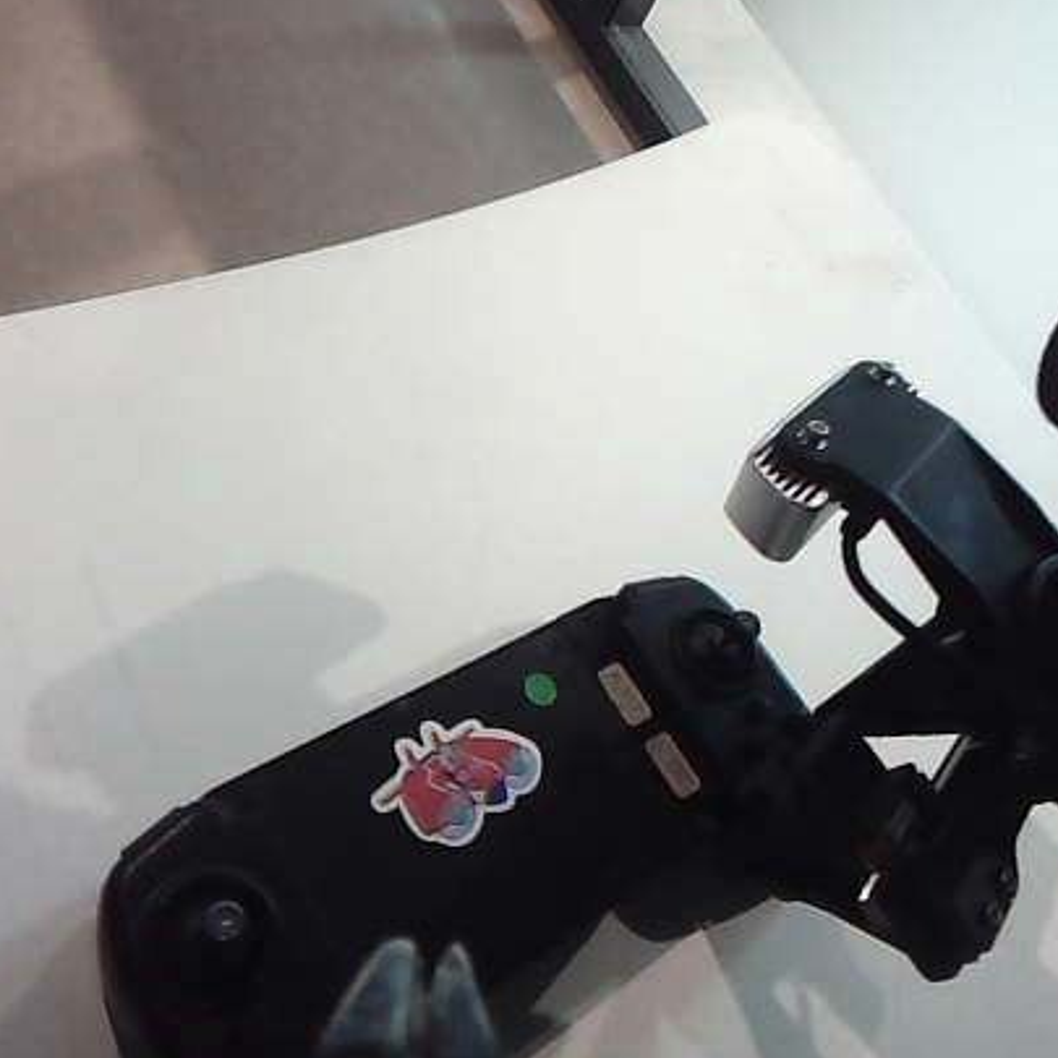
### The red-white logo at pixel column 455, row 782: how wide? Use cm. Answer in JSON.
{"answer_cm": 3.7}

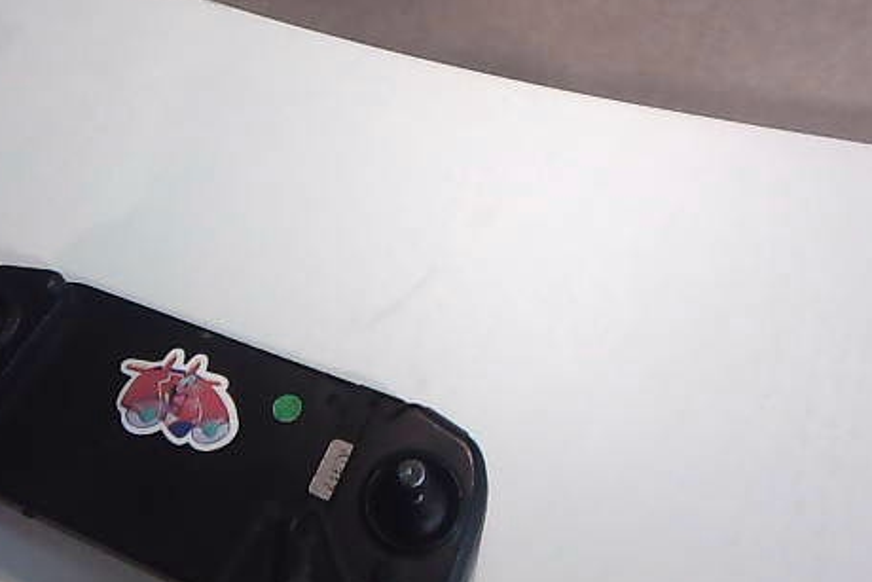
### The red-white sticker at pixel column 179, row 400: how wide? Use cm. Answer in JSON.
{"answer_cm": 3.0}

